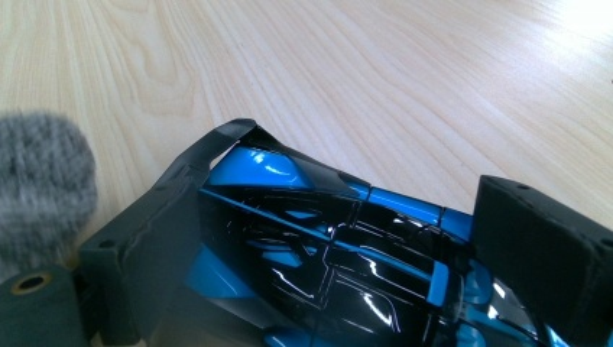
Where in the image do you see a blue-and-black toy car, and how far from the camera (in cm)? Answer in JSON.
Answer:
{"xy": [311, 246], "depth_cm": 8.2}

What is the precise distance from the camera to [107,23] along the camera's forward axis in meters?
0.215

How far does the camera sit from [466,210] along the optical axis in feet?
0.408

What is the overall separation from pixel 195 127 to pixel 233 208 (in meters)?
0.083

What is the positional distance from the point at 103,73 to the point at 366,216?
7.11 inches

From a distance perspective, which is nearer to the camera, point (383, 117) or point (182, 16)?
point (383, 117)

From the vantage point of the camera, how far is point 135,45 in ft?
0.651

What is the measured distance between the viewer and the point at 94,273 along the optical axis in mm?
54

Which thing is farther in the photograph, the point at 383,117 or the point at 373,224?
the point at 383,117

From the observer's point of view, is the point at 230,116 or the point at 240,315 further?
the point at 230,116

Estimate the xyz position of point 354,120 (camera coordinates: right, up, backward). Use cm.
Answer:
(2.4, 2.6, -15.4)

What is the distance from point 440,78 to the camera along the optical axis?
0.560 feet

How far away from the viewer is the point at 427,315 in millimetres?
72

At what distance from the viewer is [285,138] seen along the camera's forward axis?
0.490ft

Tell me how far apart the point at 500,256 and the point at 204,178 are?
0.272ft

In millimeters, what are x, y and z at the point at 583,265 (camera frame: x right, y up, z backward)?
(55, -18, -62)

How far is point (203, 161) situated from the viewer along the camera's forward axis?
0.096 m
